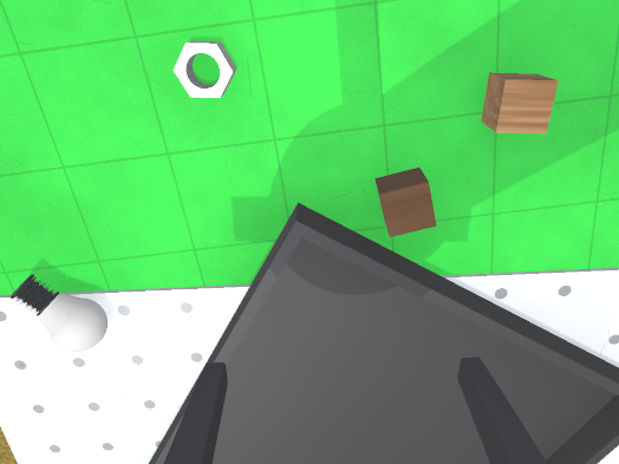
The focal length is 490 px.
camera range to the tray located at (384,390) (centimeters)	25.4
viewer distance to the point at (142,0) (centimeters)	18.5
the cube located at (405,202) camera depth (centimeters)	19.5
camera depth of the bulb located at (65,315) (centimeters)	21.8
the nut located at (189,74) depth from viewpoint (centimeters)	18.9
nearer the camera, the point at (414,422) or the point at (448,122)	point at (448,122)
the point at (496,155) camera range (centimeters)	20.6
